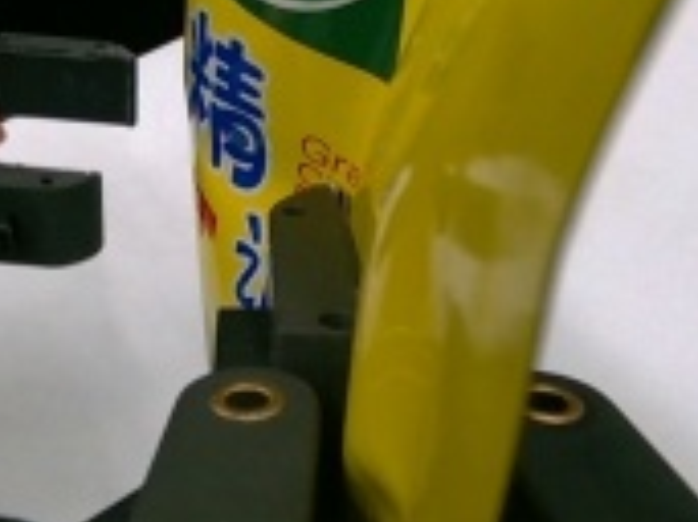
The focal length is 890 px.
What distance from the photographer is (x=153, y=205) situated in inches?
15.41

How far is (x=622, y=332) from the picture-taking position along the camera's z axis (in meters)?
0.303

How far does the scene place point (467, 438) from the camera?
0.209 feet

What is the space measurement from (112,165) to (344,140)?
32.0 centimetres

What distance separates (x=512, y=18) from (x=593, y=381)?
252 millimetres

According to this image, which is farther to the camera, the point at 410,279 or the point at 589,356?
the point at 589,356

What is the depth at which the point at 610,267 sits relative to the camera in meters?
0.325

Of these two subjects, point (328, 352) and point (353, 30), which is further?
point (353, 30)

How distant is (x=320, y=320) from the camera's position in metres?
0.091

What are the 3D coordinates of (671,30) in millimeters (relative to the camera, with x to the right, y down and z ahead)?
(150, -109, 428)

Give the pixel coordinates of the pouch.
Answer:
(426,2)

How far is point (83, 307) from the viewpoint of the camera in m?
0.352

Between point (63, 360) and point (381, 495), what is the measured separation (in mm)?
279

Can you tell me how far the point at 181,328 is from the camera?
1.097ft

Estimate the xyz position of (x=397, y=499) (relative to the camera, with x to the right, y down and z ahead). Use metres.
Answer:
(0.004, 0.019, 0.073)

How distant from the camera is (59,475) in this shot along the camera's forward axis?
294 millimetres

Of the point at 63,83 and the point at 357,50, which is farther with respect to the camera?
the point at 63,83

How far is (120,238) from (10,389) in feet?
0.277
